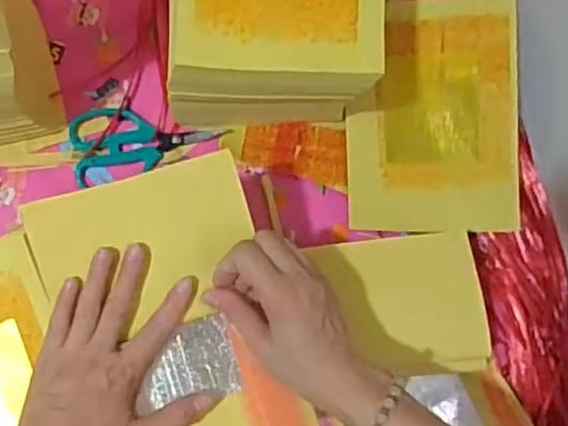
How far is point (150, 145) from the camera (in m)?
0.632
